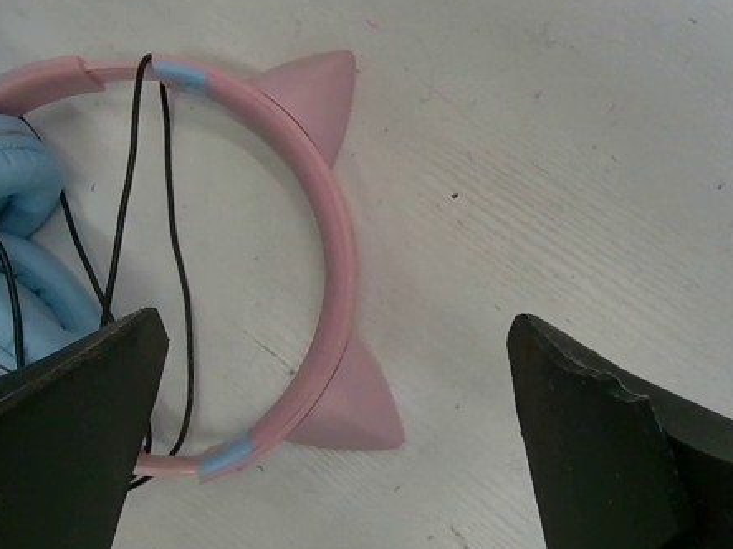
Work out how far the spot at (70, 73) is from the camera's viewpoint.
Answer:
Estimated at 0.257 metres.
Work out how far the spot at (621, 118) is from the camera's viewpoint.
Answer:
Estimated at 0.263 metres.
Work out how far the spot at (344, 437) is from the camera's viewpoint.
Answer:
Estimated at 0.280 metres.
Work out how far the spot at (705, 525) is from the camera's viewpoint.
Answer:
Estimated at 0.069 metres.
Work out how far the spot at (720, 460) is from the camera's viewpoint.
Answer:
Estimated at 0.070 metres.
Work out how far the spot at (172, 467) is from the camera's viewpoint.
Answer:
Estimated at 0.284 metres.
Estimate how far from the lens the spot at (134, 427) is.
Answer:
About 0.133 metres from the camera.
